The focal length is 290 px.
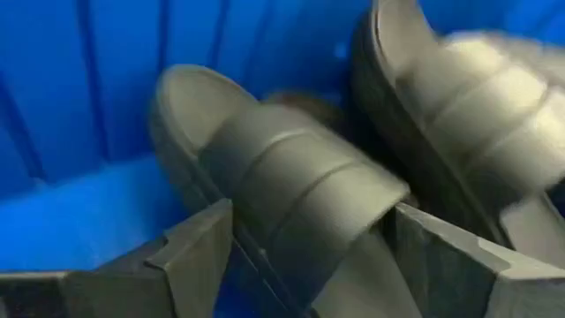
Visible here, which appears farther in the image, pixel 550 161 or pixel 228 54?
pixel 228 54

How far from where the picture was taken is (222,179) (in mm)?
110

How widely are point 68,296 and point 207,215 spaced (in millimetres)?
53

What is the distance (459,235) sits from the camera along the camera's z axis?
0.075 m

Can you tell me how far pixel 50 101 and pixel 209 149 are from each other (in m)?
0.076

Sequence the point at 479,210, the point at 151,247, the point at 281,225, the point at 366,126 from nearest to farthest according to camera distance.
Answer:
1. the point at 151,247
2. the point at 281,225
3. the point at 479,210
4. the point at 366,126

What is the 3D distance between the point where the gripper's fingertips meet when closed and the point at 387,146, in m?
0.070

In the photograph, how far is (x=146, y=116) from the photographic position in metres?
0.162

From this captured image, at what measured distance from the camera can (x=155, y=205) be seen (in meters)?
0.166

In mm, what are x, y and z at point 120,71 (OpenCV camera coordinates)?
(-78, -43, 135)

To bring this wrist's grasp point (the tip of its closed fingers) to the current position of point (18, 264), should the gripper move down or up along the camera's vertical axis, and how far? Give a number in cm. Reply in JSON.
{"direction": "down", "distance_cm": 2.8}

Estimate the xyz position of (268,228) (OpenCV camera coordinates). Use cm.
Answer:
(-0.6, 2.3, 9.9)

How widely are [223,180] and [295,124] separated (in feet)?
0.114

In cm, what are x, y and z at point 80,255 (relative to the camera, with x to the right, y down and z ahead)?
(-10.1, 4.6, 13.9)

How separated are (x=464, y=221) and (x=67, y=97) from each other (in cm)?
19.3

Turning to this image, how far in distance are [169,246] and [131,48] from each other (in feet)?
0.343

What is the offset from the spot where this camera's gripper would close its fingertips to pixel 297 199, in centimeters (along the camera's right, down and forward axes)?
(-0.6, -0.7, -1.5)

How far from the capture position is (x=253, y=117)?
11.3 centimetres

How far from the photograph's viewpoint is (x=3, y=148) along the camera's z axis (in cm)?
12.5

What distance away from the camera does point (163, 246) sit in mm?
67

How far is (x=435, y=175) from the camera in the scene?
137 mm

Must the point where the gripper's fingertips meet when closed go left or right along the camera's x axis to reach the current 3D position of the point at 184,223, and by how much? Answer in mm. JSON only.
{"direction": "left", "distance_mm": 39}

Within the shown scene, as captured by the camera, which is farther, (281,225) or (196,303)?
(281,225)

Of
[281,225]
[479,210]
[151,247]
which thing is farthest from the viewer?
[479,210]

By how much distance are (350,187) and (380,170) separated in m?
0.019

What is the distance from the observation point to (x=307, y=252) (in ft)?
0.302
